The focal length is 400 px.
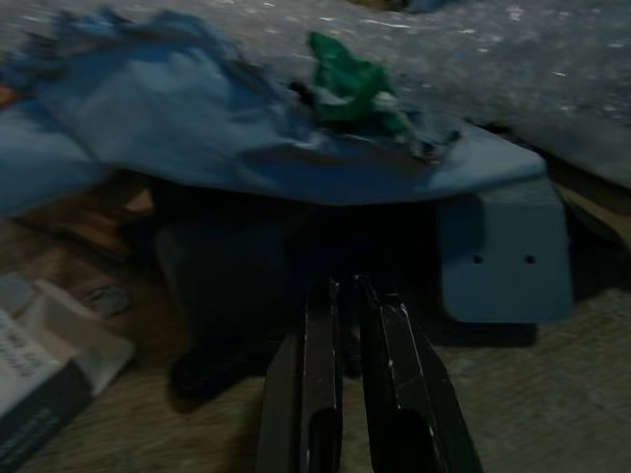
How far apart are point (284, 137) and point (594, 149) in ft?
0.460

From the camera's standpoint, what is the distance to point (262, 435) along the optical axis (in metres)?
0.062

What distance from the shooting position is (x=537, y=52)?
5.49 inches

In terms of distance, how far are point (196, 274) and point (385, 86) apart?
0.099 m

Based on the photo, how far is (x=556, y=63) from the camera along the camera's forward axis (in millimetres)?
142

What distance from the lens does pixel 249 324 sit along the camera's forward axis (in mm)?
172

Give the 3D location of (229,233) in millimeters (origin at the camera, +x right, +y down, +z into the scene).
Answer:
(-35, -2, 157)

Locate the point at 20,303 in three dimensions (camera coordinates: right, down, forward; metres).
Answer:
(-0.135, 0.029, 0.180)

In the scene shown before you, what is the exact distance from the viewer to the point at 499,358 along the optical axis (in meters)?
0.160

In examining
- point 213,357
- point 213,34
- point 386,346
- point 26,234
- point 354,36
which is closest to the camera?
point 386,346

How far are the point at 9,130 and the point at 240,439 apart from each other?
12.5cm

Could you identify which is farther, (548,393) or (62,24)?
(548,393)

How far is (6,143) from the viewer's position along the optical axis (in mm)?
114

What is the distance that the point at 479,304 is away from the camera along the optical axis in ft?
0.508

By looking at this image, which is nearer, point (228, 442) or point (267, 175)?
point (267, 175)

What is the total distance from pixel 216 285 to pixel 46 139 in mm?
76

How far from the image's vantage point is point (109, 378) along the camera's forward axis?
0.168 m
